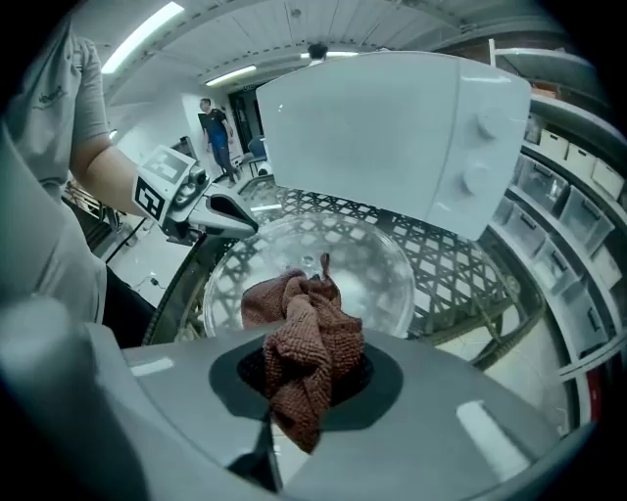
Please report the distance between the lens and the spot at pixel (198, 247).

25.9 centimetres.

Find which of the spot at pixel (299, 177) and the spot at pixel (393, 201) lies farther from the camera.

The spot at pixel (299, 177).

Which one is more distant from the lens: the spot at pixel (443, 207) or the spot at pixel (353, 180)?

The spot at pixel (353, 180).

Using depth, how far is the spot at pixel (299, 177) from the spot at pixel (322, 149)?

9.4 centimetres.

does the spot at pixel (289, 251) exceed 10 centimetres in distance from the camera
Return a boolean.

True

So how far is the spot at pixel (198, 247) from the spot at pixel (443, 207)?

44.0 centimetres.

